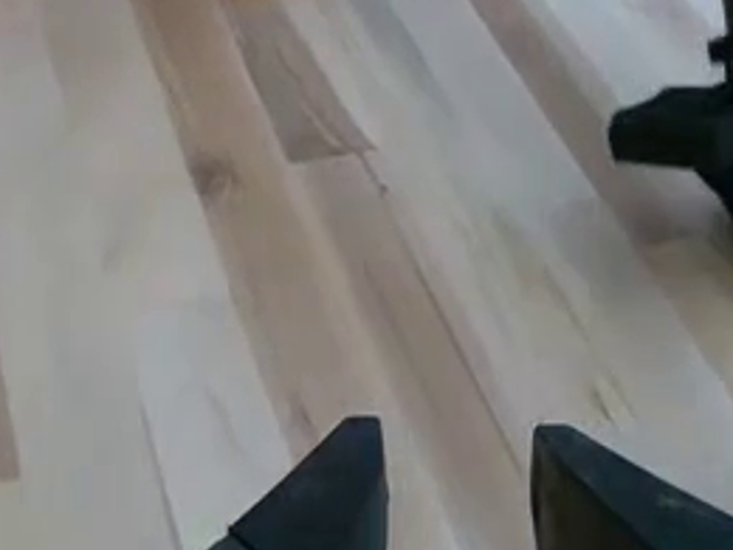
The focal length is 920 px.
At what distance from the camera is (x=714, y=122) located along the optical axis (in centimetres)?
34.3

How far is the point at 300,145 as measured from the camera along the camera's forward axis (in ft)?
1.360

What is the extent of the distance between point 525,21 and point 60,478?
0.336m

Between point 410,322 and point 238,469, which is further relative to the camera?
point 410,322

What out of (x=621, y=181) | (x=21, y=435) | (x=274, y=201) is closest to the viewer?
(x=21, y=435)

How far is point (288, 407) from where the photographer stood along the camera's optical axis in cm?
33.2

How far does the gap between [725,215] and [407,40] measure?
17.8 centimetres

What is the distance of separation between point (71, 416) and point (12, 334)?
4.2 cm

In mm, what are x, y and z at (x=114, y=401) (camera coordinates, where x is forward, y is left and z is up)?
(324, 89, -45)

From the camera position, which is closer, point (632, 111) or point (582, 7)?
point (632, 111)

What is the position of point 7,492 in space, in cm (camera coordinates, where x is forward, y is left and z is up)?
(29.9, 11.8, -7.1)

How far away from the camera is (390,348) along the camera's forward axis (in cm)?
35.3

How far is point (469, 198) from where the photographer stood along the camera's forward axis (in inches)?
16.03

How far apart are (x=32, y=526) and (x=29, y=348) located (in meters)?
0.068

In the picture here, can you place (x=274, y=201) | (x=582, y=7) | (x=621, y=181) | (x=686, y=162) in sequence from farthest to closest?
(x=582, y=7)
(x=621, y=181)
(x=274, y=201)
(x=686, y=162)

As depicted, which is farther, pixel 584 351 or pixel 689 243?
pixel 689 243

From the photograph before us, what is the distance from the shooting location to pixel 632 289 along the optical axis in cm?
38.9

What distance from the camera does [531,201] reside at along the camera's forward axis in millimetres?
411

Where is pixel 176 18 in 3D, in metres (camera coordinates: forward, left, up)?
(0.457, 0.094, 0.126)

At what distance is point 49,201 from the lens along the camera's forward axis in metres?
0.375

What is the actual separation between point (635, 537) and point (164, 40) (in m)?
0.413

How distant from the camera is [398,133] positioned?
42.7 cm

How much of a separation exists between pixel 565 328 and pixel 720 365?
0.214 feet
